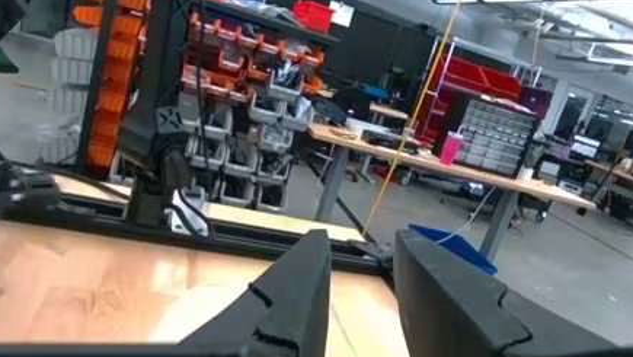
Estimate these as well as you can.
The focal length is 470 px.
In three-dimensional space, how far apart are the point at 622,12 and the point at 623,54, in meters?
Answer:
0.527 m
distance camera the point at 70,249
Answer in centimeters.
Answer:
55.2 cm
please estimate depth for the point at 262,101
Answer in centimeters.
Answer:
220.5 cm
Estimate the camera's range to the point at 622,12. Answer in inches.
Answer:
197.3 in
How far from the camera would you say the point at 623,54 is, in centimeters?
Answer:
531.2 cm
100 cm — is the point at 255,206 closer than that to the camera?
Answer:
no
